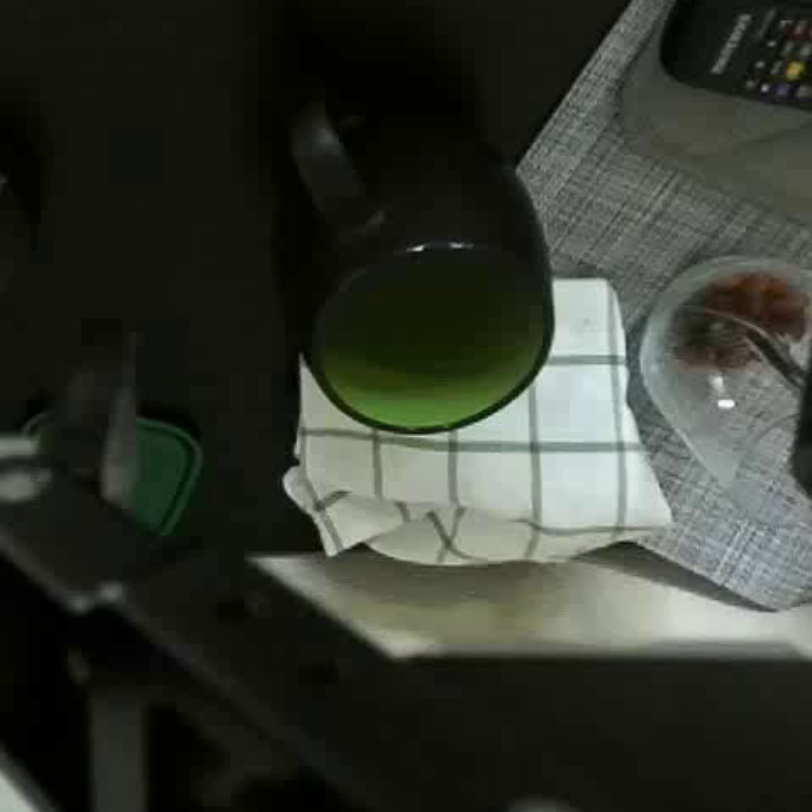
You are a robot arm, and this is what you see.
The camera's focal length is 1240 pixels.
Input: Am I right that the black mug seen at x=424, y=305 is wider than 4 cm? (Y/N)
Output: Y
Input: How far off is the black remote control from whoever took this picture? [centimetres]
Output: 47.0
Input: What distance separates the woven grey placemat from the camera? [centimetres]
Output: 55.0
Input: Quick check: how far is the woven grey placemat seen at x=634, y=217 from the black mug seen at x=424, y=305? [centimetres]
Output: 16.8
